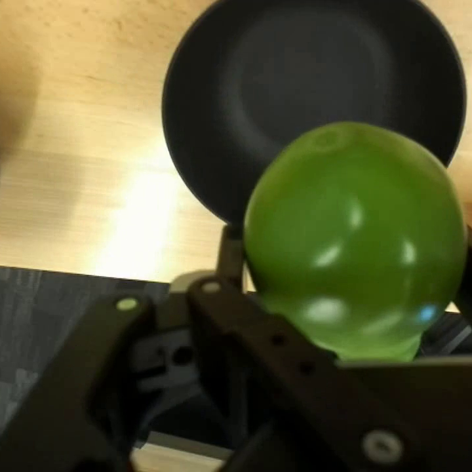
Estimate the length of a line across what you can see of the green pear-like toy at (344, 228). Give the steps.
Real span ≈ 6.4 cm
Edges: (264, 172), (449, 301)
Apparent span = √((449 - 264)² + (301 - 172)²) = 226 px
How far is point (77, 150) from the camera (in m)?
0.36
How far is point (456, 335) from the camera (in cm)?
154.5
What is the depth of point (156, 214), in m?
0.39
